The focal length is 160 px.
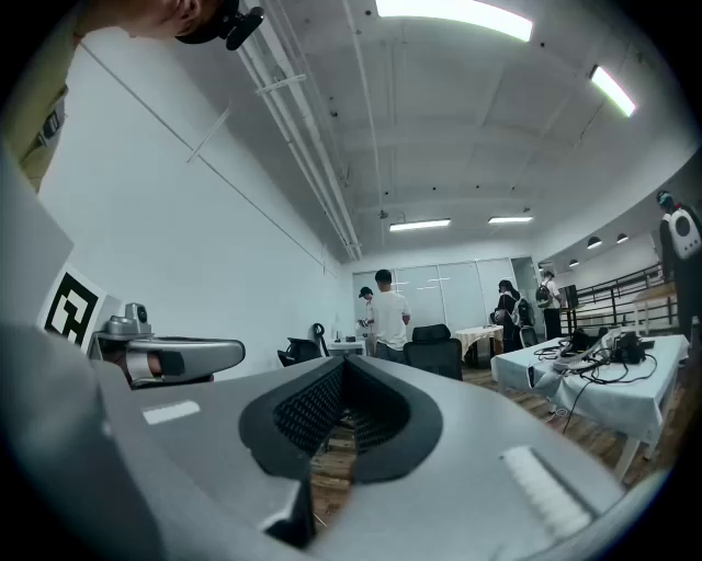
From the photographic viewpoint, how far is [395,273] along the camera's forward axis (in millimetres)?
4250

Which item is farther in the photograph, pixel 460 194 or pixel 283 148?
pixel 460 194

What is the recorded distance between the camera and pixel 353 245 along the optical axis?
11.648 ft

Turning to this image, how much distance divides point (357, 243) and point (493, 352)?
374.6 cm

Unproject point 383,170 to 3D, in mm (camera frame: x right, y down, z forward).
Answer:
(683, -2033, 2856)

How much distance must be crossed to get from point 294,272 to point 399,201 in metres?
2.919

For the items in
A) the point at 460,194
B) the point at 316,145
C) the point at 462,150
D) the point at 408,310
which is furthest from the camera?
the point at 460,194

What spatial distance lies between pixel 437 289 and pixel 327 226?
10.153 ft

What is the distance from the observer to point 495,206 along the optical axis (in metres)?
3.333

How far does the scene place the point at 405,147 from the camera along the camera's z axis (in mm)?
2349

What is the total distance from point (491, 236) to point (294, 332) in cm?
562.9

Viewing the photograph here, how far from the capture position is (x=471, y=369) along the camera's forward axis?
8.629ft

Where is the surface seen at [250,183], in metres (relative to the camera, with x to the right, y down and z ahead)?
(-0.851, -0.809, 1.227)

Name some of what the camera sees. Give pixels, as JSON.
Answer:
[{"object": "white counter", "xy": [590, 388]}]

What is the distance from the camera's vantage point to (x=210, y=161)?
789 mm

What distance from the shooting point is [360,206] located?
3629 mm

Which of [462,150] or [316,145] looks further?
[462,150]

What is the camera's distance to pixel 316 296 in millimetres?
2549
